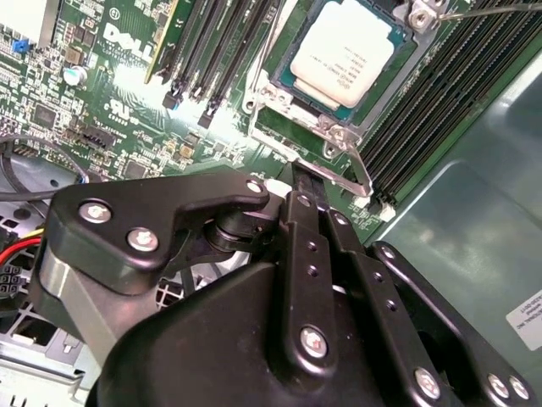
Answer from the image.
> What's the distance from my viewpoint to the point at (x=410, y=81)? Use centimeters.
Approximately 18.4 cm
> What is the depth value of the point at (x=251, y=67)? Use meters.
Approximately 0.179 m
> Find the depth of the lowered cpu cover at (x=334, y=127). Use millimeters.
Approximately 193 mm
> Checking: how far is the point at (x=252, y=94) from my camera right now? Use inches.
Approximately 7.3 in
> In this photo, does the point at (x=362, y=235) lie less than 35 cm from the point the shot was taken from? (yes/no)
Yes
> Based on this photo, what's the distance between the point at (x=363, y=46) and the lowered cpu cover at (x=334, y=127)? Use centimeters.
Approximately 4.5 cm
